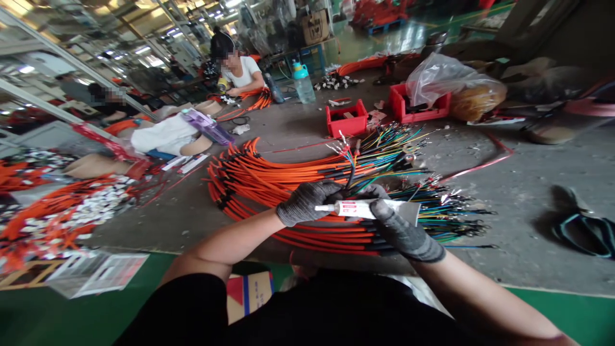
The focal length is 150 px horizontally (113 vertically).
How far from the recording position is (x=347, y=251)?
367 millimetres

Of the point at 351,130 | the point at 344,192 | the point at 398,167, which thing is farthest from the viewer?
the point at 351,130

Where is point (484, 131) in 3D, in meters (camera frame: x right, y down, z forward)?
(0.613, -0.195, 0.516)

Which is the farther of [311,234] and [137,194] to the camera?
[137,194]

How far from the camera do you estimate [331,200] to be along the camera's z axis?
0.840 ft

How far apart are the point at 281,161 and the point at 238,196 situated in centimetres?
25.8

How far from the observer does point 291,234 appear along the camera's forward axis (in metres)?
0.434

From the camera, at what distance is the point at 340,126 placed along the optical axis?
2.023ft

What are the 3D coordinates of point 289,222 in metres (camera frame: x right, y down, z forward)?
(-0.027, 0.111, 0.257)

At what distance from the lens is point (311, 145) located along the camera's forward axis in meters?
0.689

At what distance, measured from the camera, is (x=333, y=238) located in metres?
0.394

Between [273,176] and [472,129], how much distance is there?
0.742 meters

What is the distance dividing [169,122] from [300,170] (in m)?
0.804

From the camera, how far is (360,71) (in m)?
1.270

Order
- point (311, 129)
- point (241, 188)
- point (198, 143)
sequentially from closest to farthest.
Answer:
point (241, 188) → point (311, 129) → point (198, 143)

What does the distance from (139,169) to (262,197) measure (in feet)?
3.364

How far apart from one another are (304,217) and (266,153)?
22.12 inches

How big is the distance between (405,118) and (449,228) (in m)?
0.511

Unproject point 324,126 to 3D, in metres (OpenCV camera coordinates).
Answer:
(0.098, -0.324, 0.781)

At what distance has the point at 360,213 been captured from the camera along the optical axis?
19.2 centimetres

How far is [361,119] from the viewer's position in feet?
1.931

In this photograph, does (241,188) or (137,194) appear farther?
(137,194)

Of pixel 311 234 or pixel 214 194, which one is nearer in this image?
pixel 311 234
